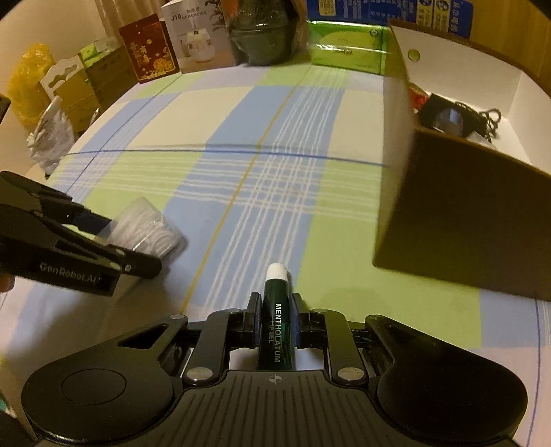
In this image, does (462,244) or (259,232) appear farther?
(259,232)

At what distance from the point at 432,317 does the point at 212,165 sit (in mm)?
253

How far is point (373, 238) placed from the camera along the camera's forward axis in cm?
19.4

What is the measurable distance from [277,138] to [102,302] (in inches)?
9.78

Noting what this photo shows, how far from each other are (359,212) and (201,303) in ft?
0.480

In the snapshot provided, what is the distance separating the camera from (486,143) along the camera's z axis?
0.133 meters

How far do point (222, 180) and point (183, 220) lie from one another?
2.29 inches

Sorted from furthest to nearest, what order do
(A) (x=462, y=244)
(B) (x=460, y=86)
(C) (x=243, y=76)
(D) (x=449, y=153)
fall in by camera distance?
(C) (x=243, y=76) → (B) (x=460, y=86) → (A) (x=462, y=244) → (D) (x=449, y=153)

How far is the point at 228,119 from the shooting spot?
317 millimetres

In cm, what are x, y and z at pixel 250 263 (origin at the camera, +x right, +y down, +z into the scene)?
(-1.8, 1.9, 19.5)

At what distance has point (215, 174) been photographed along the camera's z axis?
0.848 ft

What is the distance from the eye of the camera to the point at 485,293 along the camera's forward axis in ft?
0.489

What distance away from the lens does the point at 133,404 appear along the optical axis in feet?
0.136

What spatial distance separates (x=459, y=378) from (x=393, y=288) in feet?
0.414

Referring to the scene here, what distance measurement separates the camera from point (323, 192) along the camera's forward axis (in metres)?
0.226

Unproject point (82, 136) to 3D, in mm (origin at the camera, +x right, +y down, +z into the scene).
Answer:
(-398, -213, 396)

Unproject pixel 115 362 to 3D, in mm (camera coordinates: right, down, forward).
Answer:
(-43, 34, 54)

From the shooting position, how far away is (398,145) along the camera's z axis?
0.131 m

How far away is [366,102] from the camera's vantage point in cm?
30.7

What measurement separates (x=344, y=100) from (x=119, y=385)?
37.6 cm

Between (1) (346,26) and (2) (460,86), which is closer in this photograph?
(2) (460,86)

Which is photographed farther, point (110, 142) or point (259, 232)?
point (110, 142)

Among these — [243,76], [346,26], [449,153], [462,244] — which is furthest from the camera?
[243,76]
